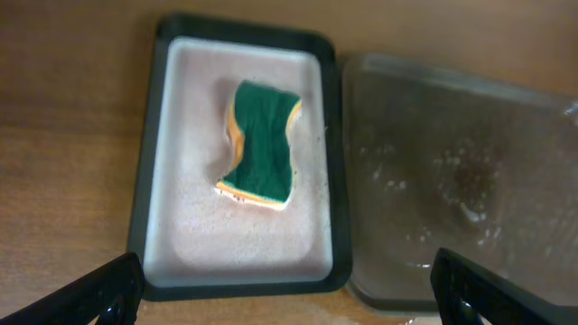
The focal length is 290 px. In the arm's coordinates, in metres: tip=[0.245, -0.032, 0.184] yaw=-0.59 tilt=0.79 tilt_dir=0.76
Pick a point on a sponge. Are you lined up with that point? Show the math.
Sponge: at (262, 143)
Going straight down, the gripper lands at: (242, 260)
Error right in the image ≈ 0.010 m
Error up in the image ≈ 0.107 m
Image right, in the arm's axes = (cos(yaw), sin(yaw)) = (cos(-0.59), sin(-0.59)) = (0.831, -0.556)
Image up, in the arm's axes = (-sin(yaw), cos(yaw)) = (0.556, 0.831)
Move = error right × image right + error up × image up = 0.010 × (0.831, -0.556) + 0.107 × (0.556, 0.831) = (0.068, 0.083) m
Target = tip + move = (0.245, -0.032) + (0.068, 0.083) = (0.313, 0.051) m
Distance to move = √(0.068² + 0.083²) = 0.107 m
Lined up (within 0.02 m)? 0.107 ≥ 0.02, so no
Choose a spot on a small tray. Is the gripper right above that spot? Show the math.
Small tray: at (154, 181)
Going straight down, the gripper lands at: (242, 260)
Error right in the image ≈ -0.086 m
Error up in the image ≈ 0.070 m
Image right, in the arm's axes = (cos(yaw), sin(yaw)) = (cos(-0.59), sin(-0.59)) = (0.831, -0.556)
Image up, in the arm's axes = (-sin(yaw), cos(yaw)) = (0.556, 0.831)
Move = error right × image right + error up × image up = -0.086 × (0.831, -0.556) + 0.070 × (0.556, 0.831) = (-0.033, 0.106) m
Target = tip + move = (0.245, -0.032) + (-0.033, 0.106) = (0.212, 0.074) m
Distance to move = √((-0.033)² + 0.106²) = 0.111 m
Lined up (within 0.02 m)? 0.111 ≥ 0.02, so no
